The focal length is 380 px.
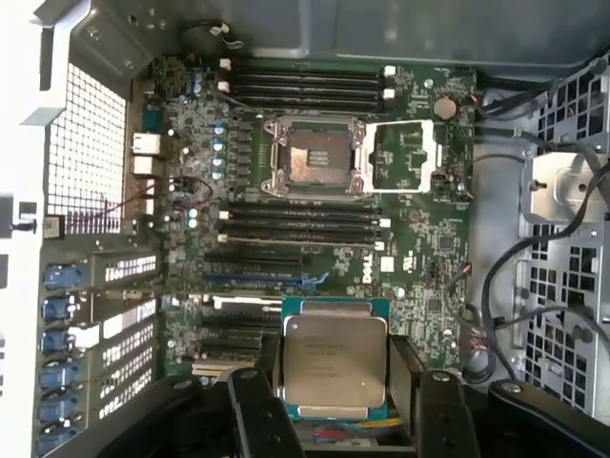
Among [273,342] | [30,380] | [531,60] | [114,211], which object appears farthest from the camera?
[531,60]

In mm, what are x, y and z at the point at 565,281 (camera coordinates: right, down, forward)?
(213, 40, 306)

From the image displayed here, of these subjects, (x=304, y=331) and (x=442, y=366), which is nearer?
(x=304, y=331)

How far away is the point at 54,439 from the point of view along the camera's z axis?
229mm

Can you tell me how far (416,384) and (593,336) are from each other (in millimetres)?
237

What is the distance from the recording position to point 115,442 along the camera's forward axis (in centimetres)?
7.9

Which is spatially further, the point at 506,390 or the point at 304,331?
the point at 304,331

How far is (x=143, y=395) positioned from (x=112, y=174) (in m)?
0.245

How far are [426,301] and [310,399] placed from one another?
0.738 feet

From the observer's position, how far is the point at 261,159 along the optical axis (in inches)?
13.75

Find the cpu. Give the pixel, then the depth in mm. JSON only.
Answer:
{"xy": [333, 359], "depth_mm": 156}

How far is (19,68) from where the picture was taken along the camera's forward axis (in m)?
0.215

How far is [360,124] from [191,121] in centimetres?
15.8

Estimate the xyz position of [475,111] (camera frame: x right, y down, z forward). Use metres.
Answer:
(0.161, -0.117, 0.357)

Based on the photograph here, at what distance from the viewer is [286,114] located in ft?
1.145

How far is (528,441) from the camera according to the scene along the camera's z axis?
0.331ft

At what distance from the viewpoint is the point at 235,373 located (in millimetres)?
112

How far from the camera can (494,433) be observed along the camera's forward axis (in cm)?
10.7
